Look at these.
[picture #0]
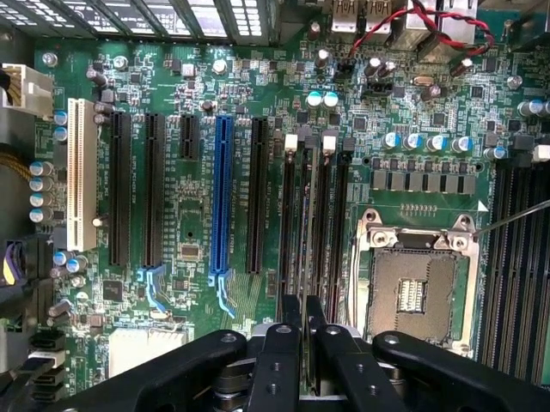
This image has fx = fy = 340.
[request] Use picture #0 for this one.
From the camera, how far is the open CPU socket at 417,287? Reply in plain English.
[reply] That's 20.3 cm.
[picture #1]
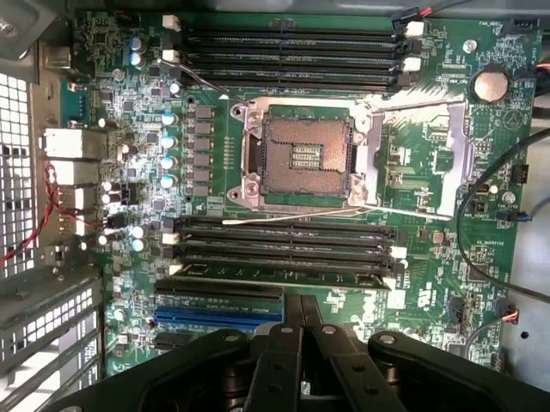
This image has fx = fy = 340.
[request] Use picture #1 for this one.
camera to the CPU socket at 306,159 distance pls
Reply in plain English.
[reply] About 22.5 cm.
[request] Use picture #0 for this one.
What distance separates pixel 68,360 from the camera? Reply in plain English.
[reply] 21.2 cm, roughly.
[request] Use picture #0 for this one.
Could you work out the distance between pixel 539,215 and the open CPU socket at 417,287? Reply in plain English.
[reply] The distance is about 8.2 cm.
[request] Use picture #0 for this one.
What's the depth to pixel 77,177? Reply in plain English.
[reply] Looks like 19.0 cm.
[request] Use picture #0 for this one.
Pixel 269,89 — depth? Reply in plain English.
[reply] Pixel 269,89 sits about 19.7 cm away.
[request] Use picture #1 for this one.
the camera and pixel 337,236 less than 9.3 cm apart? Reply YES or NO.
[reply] NO
